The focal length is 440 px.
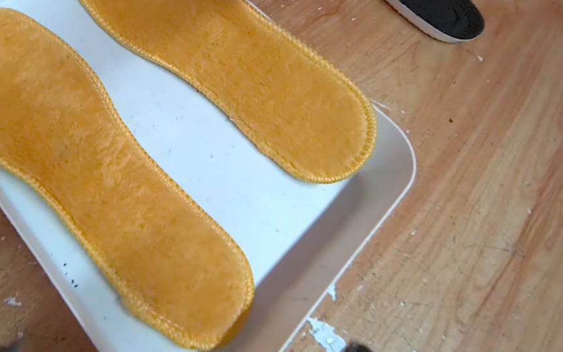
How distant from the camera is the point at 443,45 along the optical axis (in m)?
0.380

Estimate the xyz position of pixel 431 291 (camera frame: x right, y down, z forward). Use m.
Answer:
(0.077, 0.056, 0.275)

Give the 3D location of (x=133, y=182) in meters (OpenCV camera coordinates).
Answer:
(-0.078, 0.003, 0.222)

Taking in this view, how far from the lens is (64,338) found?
0.634ft

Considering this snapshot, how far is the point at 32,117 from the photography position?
0.709ft

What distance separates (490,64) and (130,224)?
1.017 feet

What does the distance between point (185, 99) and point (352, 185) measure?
11.2 centimetres

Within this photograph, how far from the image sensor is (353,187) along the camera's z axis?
281 mm

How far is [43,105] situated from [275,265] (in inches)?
5.97

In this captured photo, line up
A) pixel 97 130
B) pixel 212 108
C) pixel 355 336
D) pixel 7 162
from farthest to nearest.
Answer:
1. pixel 212 108
2. pixel 355 336
3. pixel 97 130
4. pixel 7 162

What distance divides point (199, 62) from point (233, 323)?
0.148 metres

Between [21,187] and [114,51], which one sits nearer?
[21,187]

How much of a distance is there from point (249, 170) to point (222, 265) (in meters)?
0.060

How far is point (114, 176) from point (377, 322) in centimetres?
15.3

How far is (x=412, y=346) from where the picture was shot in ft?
0.842

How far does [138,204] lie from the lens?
218mm

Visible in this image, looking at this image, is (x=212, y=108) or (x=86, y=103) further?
(x=212, y=108)

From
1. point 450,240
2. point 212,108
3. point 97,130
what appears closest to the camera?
point 97,130

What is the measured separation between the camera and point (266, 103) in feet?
0.904

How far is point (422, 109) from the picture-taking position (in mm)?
338

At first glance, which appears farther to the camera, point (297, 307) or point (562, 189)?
point (562, 189)

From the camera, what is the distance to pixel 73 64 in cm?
23.8

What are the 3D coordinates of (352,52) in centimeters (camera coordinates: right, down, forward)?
(5.0, -8.8, 34.3)
